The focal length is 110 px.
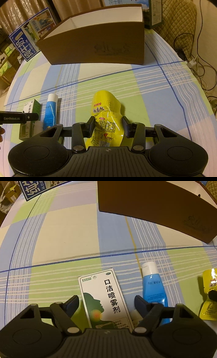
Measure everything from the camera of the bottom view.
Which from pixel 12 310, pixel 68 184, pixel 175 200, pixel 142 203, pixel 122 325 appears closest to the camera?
pixel 122 325

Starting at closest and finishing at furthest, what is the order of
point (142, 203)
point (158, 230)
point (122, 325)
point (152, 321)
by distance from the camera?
1. point (152, 321)
2. point (122, 325)
3. point (142, 203)
4. point (158, 230)

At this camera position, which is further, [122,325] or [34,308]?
[122,325]

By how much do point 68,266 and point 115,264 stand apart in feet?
0.28

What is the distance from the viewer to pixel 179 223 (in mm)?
230

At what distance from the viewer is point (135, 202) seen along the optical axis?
0.22 m

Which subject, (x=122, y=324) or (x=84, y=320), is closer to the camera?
(x=122, y=324)

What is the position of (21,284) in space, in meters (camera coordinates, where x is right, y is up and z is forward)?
(-0.178, -0.030, 0.185)

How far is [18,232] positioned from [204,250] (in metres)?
0.53

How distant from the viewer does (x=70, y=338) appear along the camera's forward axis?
0.172ft

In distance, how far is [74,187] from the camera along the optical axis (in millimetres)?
331

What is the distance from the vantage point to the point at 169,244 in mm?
235

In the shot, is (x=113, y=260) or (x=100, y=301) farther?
(x=113, y=260)

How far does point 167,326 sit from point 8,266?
310 millimetres

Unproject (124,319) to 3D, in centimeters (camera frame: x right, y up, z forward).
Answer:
(2.1, -6.6, 14.0)

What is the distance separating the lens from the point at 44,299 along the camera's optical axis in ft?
0.58

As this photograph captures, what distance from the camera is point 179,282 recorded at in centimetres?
19.8

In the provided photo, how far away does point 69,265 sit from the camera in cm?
20.5

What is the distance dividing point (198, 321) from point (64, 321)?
0.10 m

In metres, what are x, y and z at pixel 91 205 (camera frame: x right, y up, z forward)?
(-0.047, 0.176, 0.279)

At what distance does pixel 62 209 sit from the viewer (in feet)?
0.90

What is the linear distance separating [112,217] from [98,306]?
20.9cm

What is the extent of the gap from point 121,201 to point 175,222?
0.14 metres
